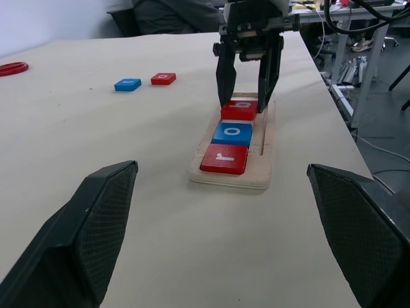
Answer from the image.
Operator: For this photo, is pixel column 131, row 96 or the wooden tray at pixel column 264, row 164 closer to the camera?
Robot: The wooden tray at pixel column 264, row 164
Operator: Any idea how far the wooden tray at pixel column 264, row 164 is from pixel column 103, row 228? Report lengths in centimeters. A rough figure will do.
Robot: 13 centimeters
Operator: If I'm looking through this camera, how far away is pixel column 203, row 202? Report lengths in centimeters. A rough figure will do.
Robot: 16 centimeters
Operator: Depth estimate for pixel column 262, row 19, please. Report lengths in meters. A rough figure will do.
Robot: 0.21 meters
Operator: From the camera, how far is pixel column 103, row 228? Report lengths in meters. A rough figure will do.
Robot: 0.07 meters
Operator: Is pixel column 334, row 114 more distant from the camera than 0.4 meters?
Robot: Nope
